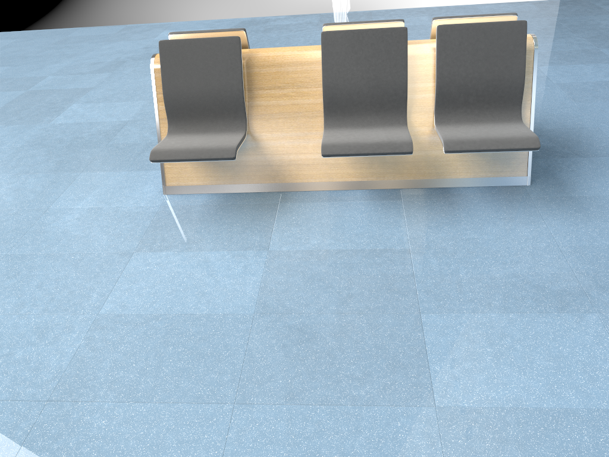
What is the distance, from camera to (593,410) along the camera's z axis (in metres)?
1.84

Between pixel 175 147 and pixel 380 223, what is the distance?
1.23 metres

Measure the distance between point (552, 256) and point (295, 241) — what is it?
4.24 ft

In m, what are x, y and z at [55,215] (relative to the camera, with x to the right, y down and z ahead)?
(-1.54, -0.08, 3.27)

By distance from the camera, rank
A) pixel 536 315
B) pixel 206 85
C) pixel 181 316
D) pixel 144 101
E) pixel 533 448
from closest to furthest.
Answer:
pixel 533 448 < pixel 536 315 < pixel 181 316 < pixel 206 85 < pixel 144 101

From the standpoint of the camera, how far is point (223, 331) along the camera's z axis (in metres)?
2.30

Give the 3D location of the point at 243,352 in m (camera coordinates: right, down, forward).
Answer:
(-0.25, 0.51, 2.19)

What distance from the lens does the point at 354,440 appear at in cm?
181

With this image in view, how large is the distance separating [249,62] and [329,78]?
50 centimetres

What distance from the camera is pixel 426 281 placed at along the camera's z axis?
8.18ft

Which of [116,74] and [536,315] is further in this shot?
[116,74]

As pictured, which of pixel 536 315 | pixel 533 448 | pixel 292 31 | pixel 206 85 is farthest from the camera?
pixel 292 31

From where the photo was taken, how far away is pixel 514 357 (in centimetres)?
207

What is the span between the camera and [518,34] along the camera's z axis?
2.93 meters

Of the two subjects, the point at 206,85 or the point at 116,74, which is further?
the point at 116,74

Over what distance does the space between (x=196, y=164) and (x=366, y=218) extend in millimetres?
1141

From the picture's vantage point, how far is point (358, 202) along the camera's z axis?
314 centimetres

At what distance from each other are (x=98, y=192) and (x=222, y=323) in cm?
165

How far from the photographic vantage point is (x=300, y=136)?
3.23 m

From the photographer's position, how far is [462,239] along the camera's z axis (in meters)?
2.75

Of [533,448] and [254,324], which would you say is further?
[254,324]

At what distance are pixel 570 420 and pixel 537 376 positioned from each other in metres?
0.20

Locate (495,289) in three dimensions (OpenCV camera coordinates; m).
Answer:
(0.87, 0.28, 2.41)
